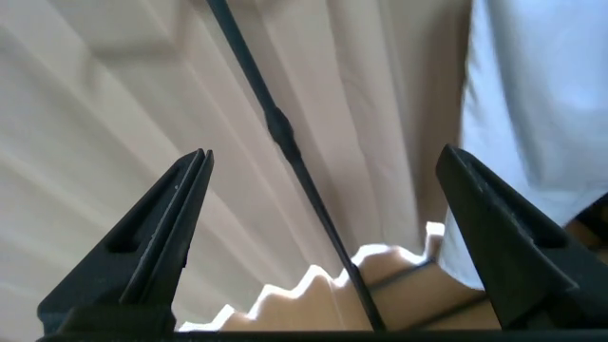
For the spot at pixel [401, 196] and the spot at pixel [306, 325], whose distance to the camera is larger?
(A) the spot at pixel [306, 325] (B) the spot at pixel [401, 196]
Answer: (A)
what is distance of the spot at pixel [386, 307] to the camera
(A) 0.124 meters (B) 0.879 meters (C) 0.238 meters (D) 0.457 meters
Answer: (B)
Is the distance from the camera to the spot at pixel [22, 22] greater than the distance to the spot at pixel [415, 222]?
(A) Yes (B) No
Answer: (B)
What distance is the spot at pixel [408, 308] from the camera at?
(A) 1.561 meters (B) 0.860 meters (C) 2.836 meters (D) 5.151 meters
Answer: (B)
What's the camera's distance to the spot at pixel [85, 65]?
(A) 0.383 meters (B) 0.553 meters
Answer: (A)
